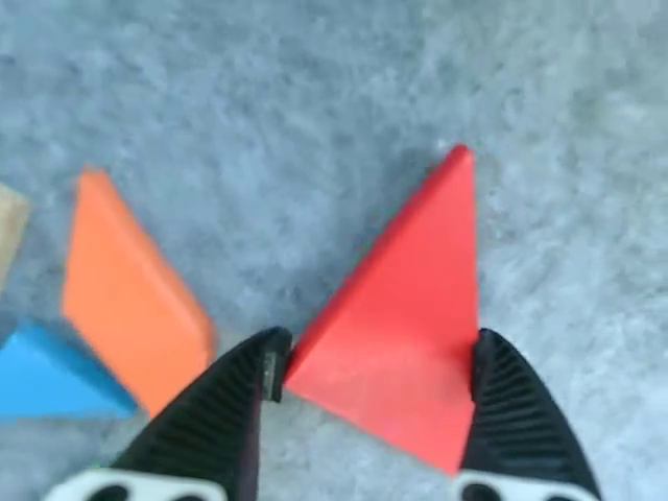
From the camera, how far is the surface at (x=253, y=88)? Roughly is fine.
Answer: Maybe 10 centimetres.
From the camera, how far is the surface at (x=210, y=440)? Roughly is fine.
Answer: Maybe 8 centimetres.
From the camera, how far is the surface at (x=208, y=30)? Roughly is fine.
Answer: Maybe 10 centimetres.
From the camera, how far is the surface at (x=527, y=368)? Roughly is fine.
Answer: Maybe 10 centimetres.
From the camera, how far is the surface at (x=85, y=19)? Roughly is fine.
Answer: Maybe 10 centimetres.
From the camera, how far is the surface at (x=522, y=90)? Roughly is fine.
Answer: Maybe 10 centimetres.
